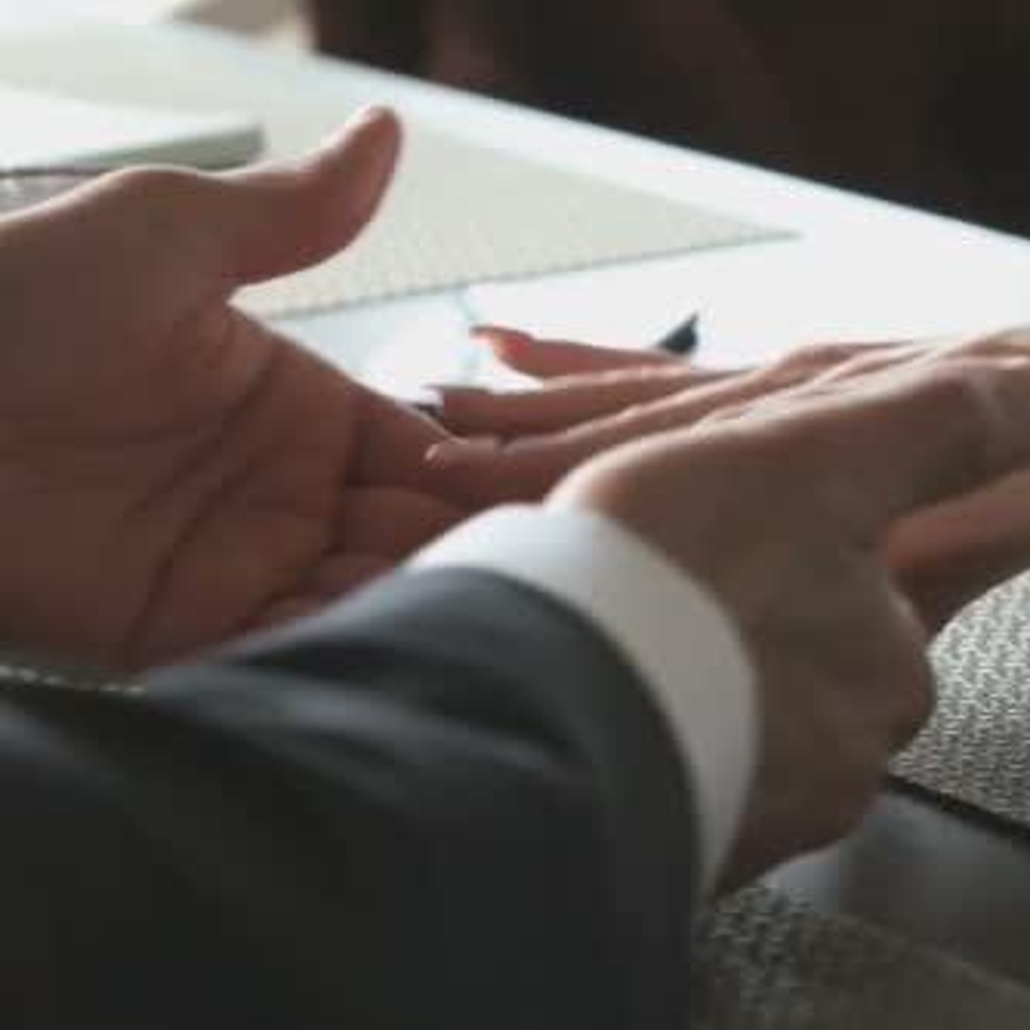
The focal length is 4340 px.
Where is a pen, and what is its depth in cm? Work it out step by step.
Pixel: (664, 343)
Opposite edges: (405, 405), (698, 331)
Apparent span = sqrt((698 - 405)^2 + (405 - 331)^2) = 302 px
Physical span: about 11.0 cm
Distance = focal length * physical span / apparent span = 4340 * 11.0 / 302 = 158.1 cm
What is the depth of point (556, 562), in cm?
102.6
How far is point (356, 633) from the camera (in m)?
1.000
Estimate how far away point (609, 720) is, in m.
1.002
